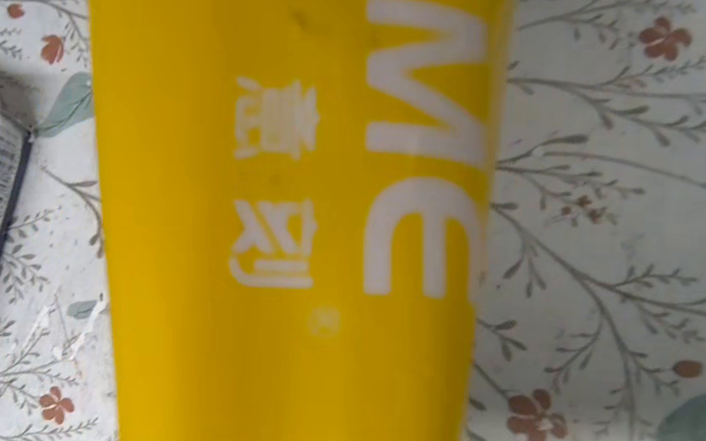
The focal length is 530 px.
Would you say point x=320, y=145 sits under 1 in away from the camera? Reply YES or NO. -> NO
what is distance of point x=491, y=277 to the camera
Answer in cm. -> It's 19.1 cm away.
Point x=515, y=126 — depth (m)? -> 0.201 m or so.
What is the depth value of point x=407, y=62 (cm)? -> About 7.1 cm.
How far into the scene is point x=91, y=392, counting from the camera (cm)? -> Looks like 19.0 cm.
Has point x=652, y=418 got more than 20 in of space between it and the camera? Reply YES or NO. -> NO
